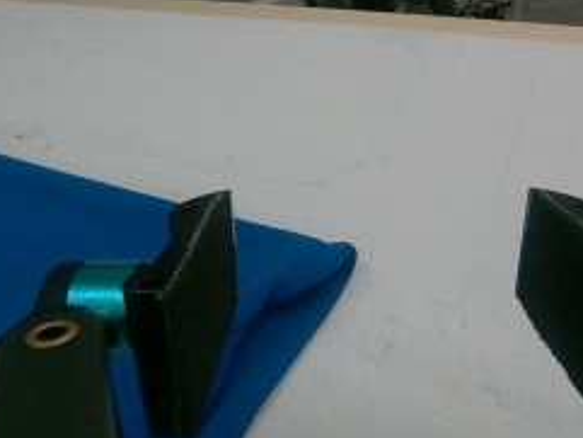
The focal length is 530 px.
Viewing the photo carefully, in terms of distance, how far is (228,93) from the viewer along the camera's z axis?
363mm

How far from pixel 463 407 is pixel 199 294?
12.1 centimetres

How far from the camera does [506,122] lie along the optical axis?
29.0 centimetres

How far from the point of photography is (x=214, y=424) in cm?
17.3

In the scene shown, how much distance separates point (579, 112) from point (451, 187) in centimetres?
10.1

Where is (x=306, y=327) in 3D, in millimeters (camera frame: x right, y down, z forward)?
(6, 42, 202)

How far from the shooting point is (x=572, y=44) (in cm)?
35.0

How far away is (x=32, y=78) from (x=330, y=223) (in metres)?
0.307

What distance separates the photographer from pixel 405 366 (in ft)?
0.604

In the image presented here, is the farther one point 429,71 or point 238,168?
point 429,71

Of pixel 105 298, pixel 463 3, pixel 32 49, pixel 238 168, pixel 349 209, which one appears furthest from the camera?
pixel 463 3

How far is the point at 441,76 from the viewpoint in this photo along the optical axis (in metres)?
0.340

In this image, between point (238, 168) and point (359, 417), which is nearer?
point (359, 417)

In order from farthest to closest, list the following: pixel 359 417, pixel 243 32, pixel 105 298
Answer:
1. pixel 243 32
2. pixel 359 417
3. pixel 105 298

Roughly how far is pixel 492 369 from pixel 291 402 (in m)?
0.071

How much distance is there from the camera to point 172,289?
0.248 ft

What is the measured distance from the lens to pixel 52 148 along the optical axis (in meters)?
0.340

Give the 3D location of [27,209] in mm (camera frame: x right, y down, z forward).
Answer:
(-137, -5, 283)

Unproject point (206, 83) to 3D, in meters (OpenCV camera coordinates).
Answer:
(-0.059, -0.096, 0.379)

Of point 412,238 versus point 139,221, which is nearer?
point 412,238

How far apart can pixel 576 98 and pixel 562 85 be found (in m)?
0.017

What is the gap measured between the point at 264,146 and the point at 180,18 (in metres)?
0.248

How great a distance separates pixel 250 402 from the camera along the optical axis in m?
0.178
